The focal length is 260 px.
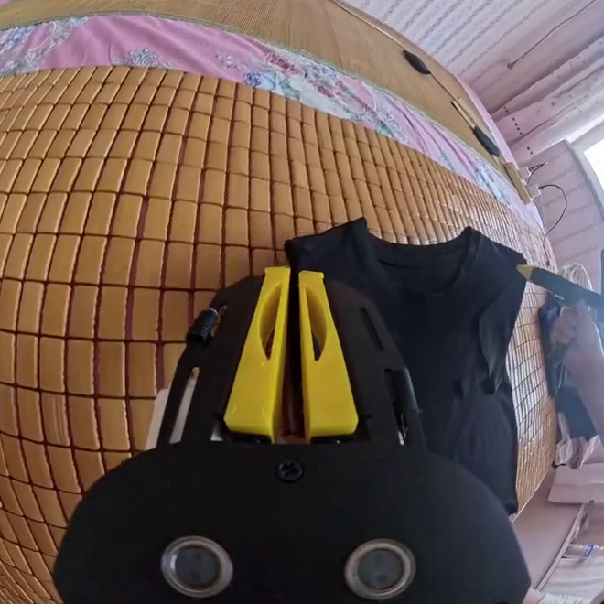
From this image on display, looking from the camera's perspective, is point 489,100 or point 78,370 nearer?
point 78,370

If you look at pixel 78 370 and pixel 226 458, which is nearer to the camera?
pixel 226 458

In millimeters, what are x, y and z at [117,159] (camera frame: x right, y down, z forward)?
(-182, -132, 187)

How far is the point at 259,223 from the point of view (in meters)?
0.24

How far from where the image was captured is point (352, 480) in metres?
0.05

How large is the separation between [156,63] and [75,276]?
30.9 cm

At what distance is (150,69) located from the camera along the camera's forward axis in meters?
0.21

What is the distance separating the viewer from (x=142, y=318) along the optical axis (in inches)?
7.12

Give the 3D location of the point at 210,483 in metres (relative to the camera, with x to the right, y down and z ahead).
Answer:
(-0.020, 0.040, 0.047)

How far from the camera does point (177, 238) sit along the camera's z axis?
0.673 feet

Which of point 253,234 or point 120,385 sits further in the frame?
point 253,234

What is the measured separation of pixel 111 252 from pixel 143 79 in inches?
9.58

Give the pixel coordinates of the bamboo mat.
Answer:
(41,231)

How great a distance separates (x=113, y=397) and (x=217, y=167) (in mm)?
233

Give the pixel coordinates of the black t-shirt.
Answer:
(444, 351)

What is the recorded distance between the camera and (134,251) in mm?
186

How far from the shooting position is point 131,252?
0.605 feet

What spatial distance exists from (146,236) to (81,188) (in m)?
0.09

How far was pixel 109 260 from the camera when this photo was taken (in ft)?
0.57
